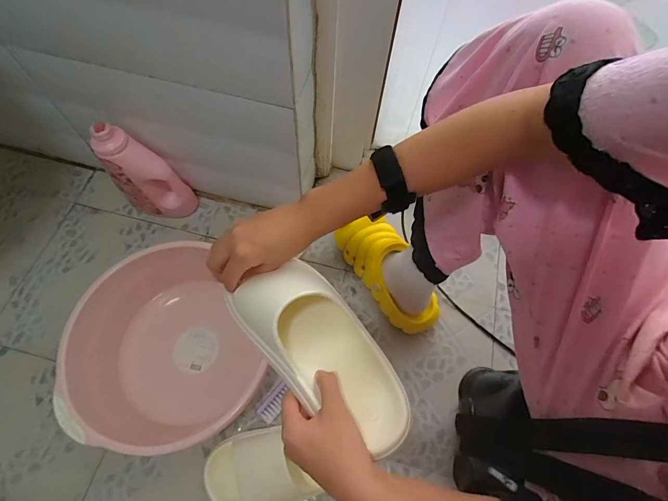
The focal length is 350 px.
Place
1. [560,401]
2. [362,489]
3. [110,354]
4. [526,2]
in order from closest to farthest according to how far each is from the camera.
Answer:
[362,489] < [560,401] < [526,2] < [110,354]

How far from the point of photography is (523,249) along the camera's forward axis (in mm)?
388

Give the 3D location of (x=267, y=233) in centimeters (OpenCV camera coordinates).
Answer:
(-7.0, -1.8, 37.6)

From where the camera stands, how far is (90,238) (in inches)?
28.27

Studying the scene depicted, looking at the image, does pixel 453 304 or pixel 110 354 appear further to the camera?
pixel 453 304

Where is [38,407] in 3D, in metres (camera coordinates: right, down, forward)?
(-0.493, 0.262, 0.592)

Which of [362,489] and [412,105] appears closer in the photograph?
[362,489]

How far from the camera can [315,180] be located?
0.79m

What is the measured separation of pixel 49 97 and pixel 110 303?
373 millimetres

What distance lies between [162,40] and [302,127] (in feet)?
0.83

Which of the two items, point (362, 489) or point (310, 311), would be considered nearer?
point (362, 489)

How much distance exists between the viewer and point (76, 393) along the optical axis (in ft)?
1.63

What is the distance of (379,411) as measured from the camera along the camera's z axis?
1.169ft

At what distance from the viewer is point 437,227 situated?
48.7 cm

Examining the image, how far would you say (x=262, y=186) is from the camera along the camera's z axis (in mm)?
697

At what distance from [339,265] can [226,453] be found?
1.215 feet

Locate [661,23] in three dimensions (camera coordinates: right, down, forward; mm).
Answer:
(380, -263, 412)

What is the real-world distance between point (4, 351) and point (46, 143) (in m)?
0.42

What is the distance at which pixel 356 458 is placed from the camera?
12.08 inches

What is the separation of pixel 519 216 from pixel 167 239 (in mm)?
644

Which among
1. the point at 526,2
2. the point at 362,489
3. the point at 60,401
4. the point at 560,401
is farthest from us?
the point at 60,401

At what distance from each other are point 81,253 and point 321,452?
2.134 ft

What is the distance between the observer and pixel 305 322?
1.338 ft
